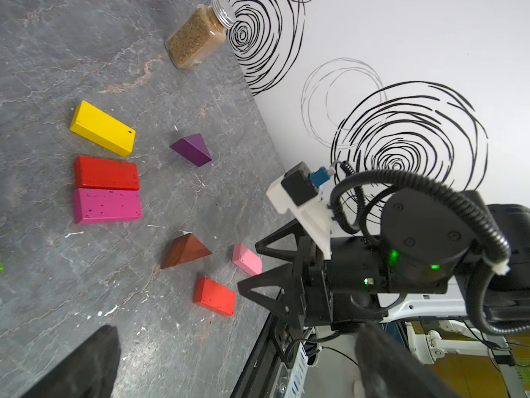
Relative to where the hand is now, is the magenta brick @ x=107, y=206 left or right?
left
side-to-side offset of the purple wedge @ x=193, y=150 from fingertips
[centimeters]
left 6.1
left or right to line up w/ the red brick @ x=105, y=173?
left
Question for the scene: gripper goes 12 centimetres ahead in its facing direction — is the purple wedge @ x=193, y=150 still beyond it? (Y/N)
Y
What's the distance to the magenta brick @ x=107, y=206 from the camera position (centimeters)? Just the number.
24.6
How far away along the pointing direction is the red brick @ x=105, y=173 from the gripper fingertips (centimeters)? Just the number.
17.4
